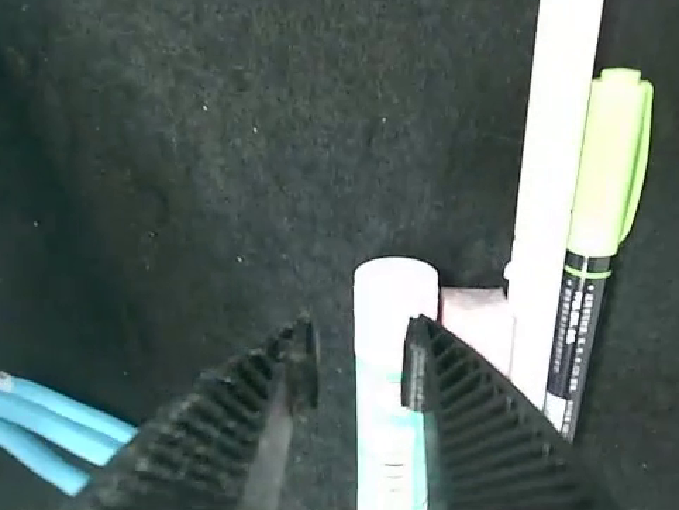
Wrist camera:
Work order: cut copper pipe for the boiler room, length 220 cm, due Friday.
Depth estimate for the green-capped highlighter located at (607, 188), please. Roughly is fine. 14 cm
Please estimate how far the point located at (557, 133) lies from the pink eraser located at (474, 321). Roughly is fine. 5 cm
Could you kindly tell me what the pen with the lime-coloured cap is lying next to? It is lying right next to a long white strip.
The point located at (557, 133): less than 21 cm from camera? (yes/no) yes
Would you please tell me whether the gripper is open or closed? The gripper is open, with a gap between its two fingers.
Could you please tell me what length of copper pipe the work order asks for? The work order asks for a length of 220 cm.
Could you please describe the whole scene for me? Several items lie on a dark, cloth-like surface, including a pale tube with a white end, a small pinkish block, a long white strip and a pen with a bright green cap. Some light blue, rod-like items are at the lower left. Two black ribbed gripper fingers reach in from the bottom of the view.
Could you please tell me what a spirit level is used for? A spirit level is used to check whether a surface is perfectly horizontal or vertical.
